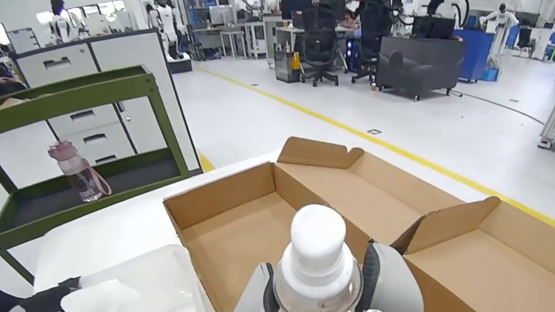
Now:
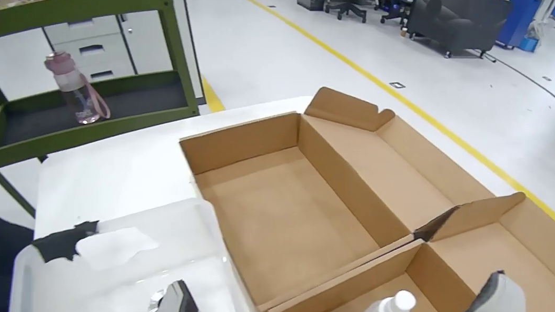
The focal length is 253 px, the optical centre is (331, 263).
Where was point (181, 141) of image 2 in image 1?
[165, 200]
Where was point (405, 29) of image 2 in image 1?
[374, 84]
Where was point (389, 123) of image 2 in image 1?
[360, 159]
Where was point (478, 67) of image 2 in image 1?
[447, 103]
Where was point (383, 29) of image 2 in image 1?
[354, 88]
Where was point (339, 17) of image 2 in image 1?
[315, 84]
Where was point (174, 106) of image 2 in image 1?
[167, 177]
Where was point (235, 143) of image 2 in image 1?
[216, 196]
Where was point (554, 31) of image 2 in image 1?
[512, 58]
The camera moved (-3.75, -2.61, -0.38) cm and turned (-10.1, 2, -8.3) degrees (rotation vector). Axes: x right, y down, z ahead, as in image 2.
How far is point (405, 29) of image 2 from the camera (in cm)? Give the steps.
In image 1: (374, 84)
Lens distortion: too large to triangulate
Estimated depth ~ 300.3 cm
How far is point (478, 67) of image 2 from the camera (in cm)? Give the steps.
In image 1: (447, 103)
Lens distortion: too large to triangulate
Estimated depth ~ 259.4 cm
